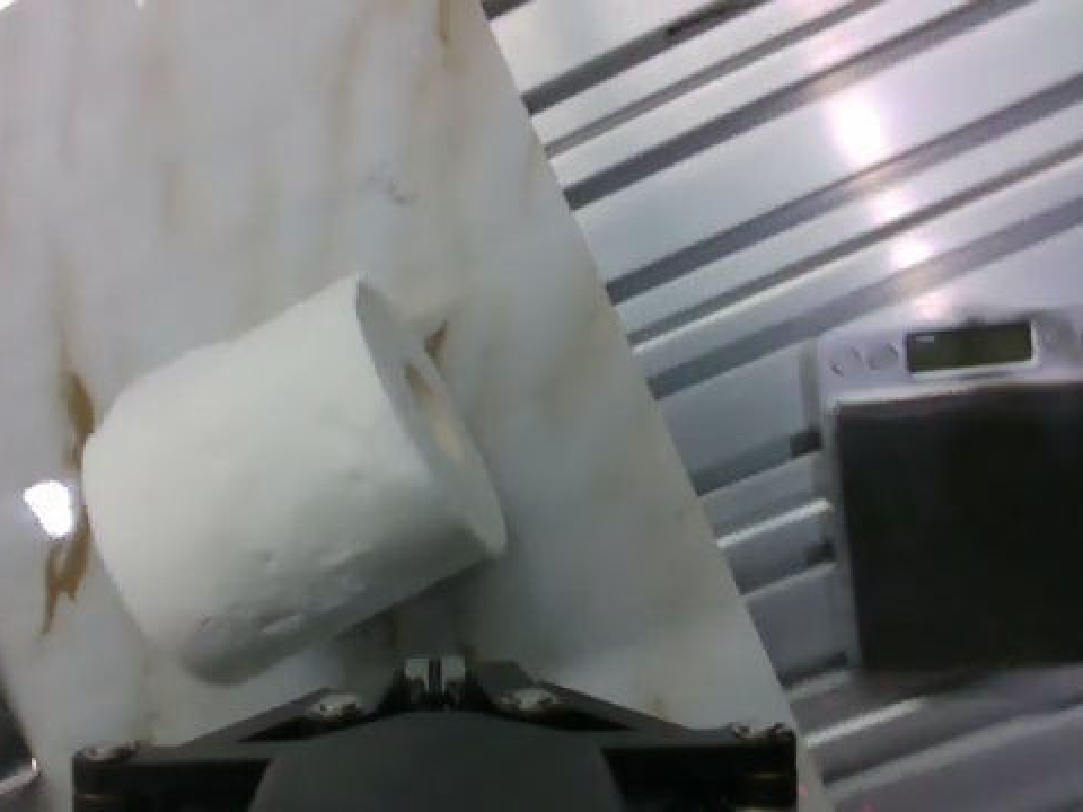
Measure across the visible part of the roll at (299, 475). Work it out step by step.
Actual size ≈ 13.0 cm
Edges: (107, 569), (448, 404)
Apparent size = √((448 − 107)² + (569 − 404)²) = 379 px
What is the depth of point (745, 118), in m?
0.382
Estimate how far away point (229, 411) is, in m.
0.318
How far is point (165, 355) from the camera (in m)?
0.419
